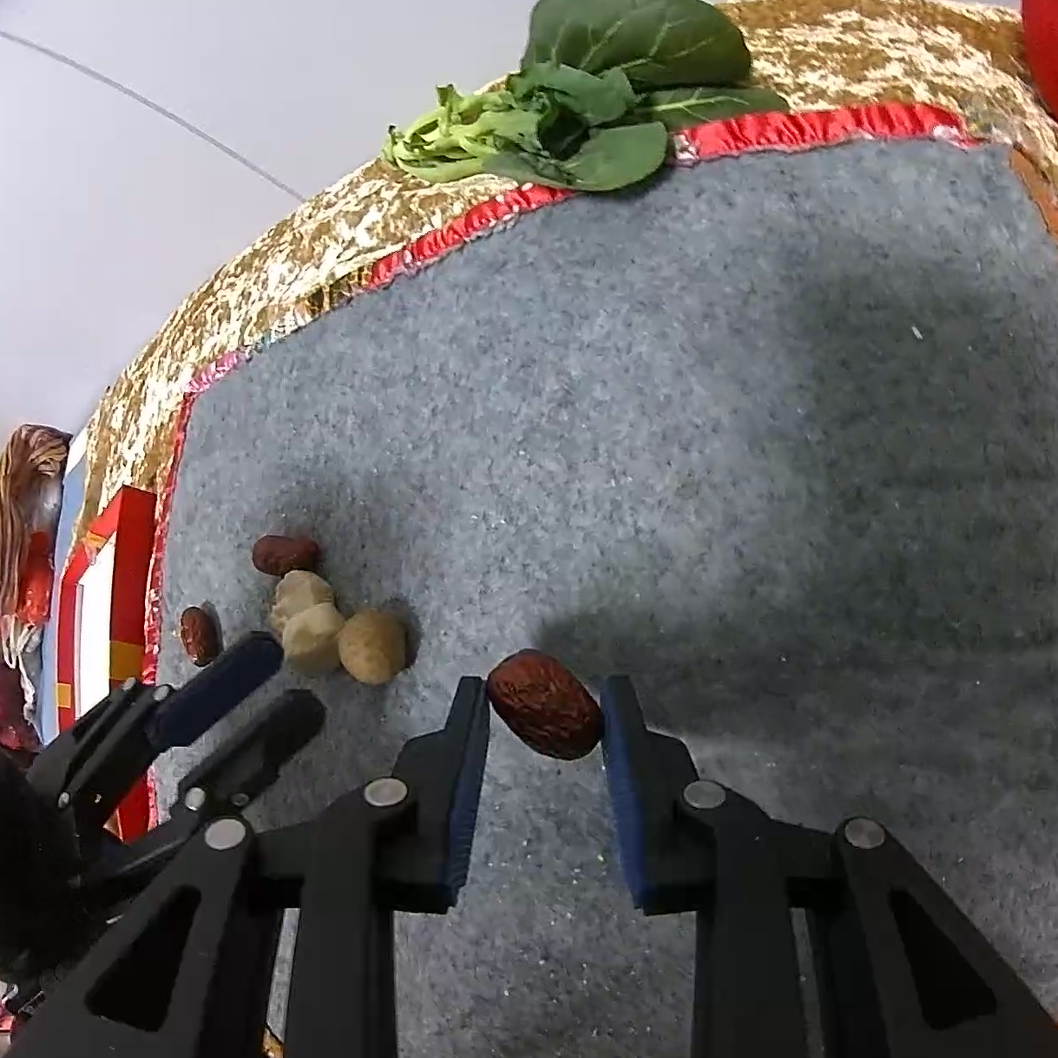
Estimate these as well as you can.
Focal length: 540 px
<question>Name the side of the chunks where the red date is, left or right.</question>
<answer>Right.</answer>
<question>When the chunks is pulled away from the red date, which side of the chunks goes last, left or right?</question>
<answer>Right.</answer>
